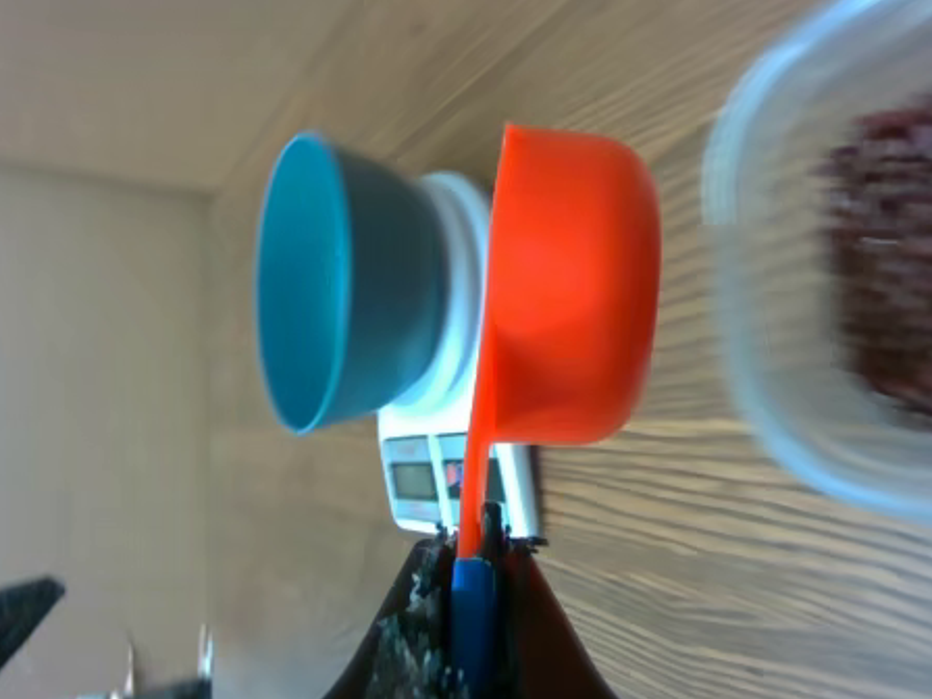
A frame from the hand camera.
Teleop check — nudging the hand 50 centimeters forward, would it still be short of the blue bowl at [352, 279]? Yes or no? Answer: No
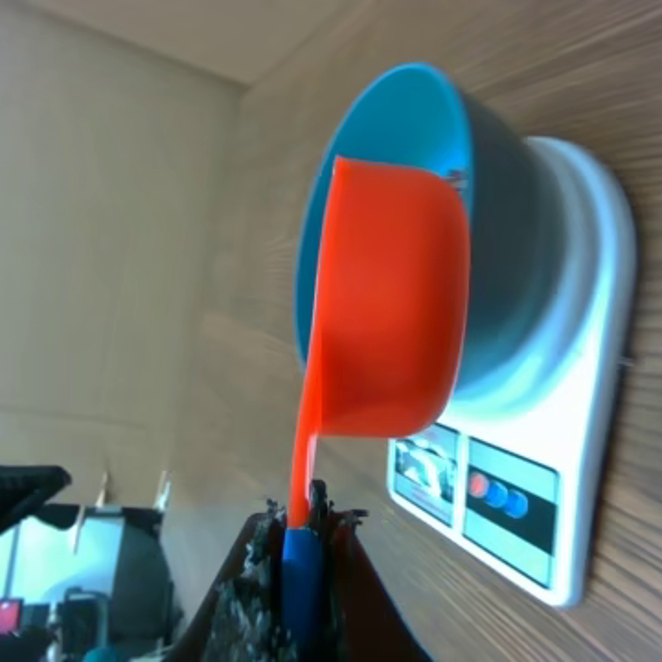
Teleop check — nudging the hand 10 centimeters forward, would it still be short of the white scale at [495, 475]? Yes or no? Answer: Yes
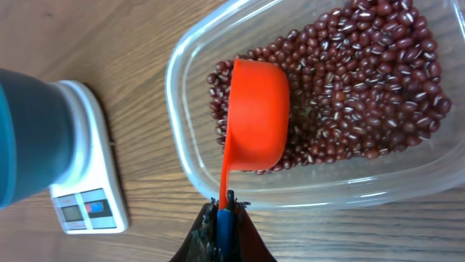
Teleop check — nudging the hand 30 centimeters forward, would it still be short of the white scale at [88, 201]? Yes or no? Answer: No
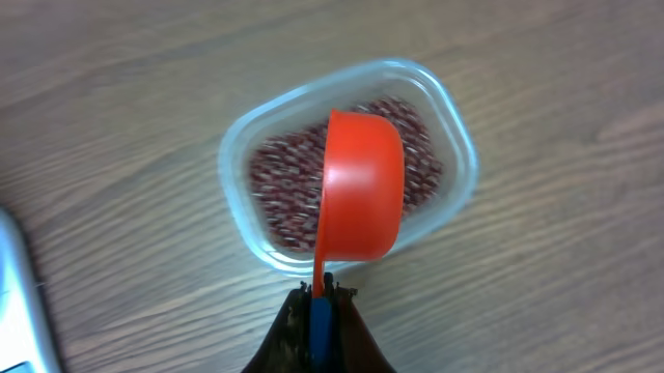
Teleop check — nudging the hand 4.3 centimeters forward, would it still be short of the white scale at [28, 356]? Yes or no? Answer: Yes
